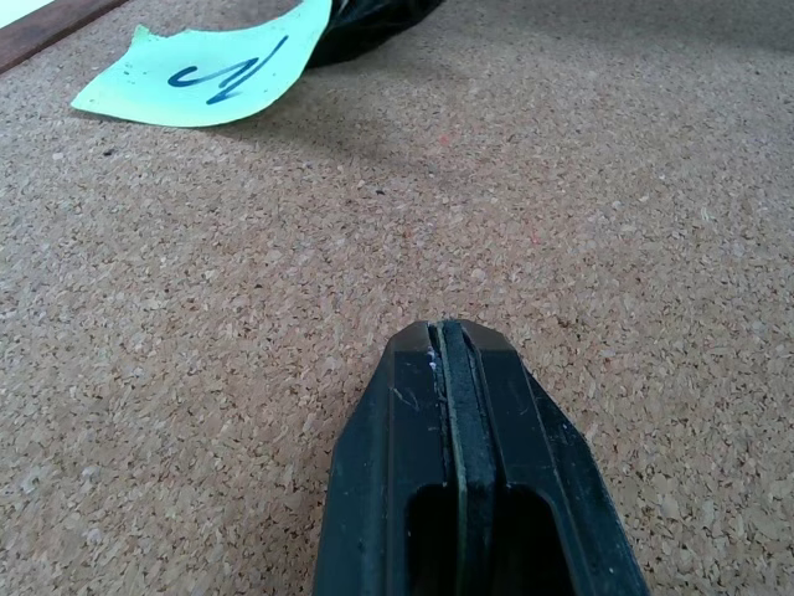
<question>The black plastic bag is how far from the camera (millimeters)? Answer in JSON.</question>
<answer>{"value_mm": 159}</answer>
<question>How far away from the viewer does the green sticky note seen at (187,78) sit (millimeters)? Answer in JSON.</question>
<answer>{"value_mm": 160}</answer>
